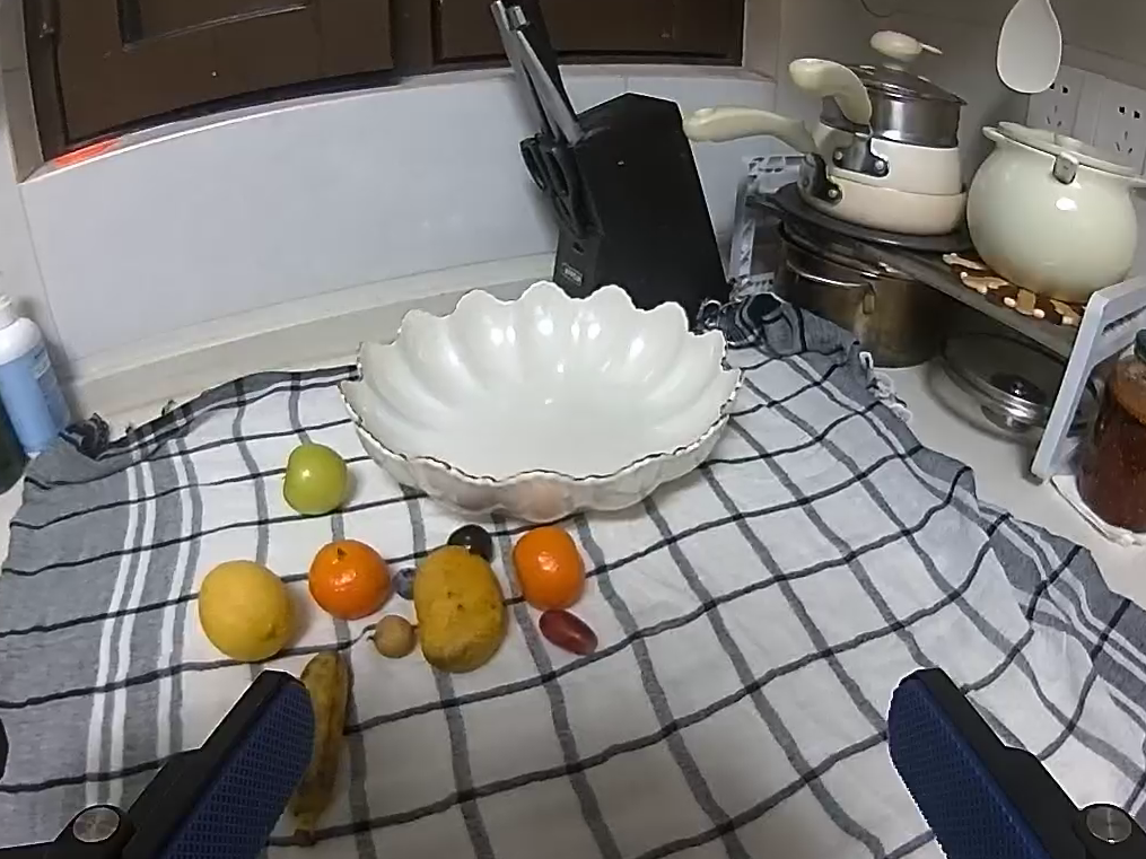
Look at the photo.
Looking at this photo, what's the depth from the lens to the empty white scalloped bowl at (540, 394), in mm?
That's 576 mm.

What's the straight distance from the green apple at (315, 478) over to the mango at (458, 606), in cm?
approx 15.8 cm

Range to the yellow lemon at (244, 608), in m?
It's roughly 0.332 m from the lens.

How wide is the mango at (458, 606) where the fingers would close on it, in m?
About 0.047 m.

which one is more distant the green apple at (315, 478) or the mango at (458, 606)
The green apple, by depth.

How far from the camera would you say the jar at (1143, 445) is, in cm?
Looks like 40.7 cm.

